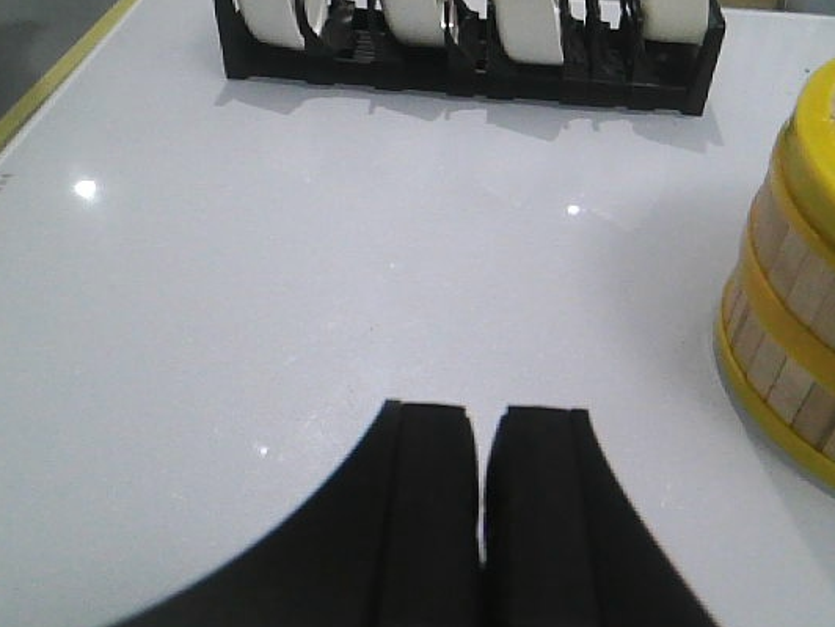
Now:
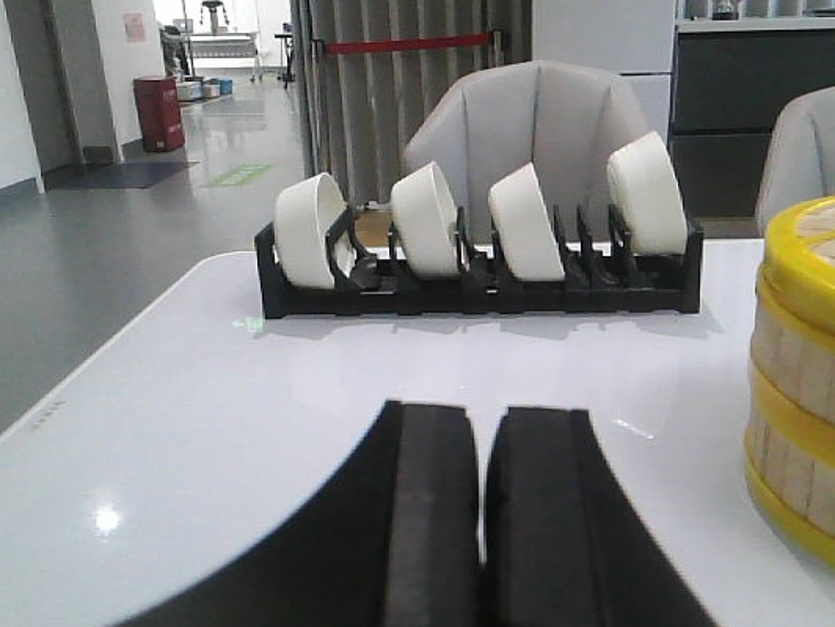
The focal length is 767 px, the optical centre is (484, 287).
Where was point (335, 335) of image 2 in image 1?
[305, 109]
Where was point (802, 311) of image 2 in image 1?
[815, 218]
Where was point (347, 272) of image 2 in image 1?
[319, 29]
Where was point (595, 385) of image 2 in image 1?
[580, 201]
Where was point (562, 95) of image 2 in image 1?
out of view
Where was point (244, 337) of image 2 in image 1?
[205, 101]
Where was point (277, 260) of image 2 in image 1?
[237, 8]
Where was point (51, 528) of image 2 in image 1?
[12, 337]
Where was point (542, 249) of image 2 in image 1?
[541, 30]
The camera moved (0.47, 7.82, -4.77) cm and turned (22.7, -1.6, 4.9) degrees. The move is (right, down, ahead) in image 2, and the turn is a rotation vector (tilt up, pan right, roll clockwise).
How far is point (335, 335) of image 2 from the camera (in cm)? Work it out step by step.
Same point in image 1: (305, 109)
Lens distortion: small
Without the rotation = (305, 109) rotated by (-22.7, 1.6, -4.9) degrees = (328, 432)
Parallax in y = 432 − 335 = 97 px
Pixels from centre = 432 − 287 = 145 px
Depth = (focal length × move down − pixels from centre × move ahead) / parallax = (767 × 7.82 − 145 × (-4.77)) / 97 = (5997.94 − (-691.65)) / 97 = 6689.59 / 97 = 69.0 cm
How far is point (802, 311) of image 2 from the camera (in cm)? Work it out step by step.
Same point in image 1: (815, 218)
Lens distortion: small
Without the rotation = (815, 218) rotated by (-22.7, 1.6, -4.9) degrees = (860, 499)
Parallax in y = 499 − 311 = 188 px
Pixels from centre = 499 − 287 = 212 px
Depth = (focal length × move down − pixels from centre × move ahead) / parallax = (767 × 7.82 − 212 × (-4.77)) / 188 = (5997.94 − (-1011.24)) / 188 = 7009.18 / 188 = 37.3 cm
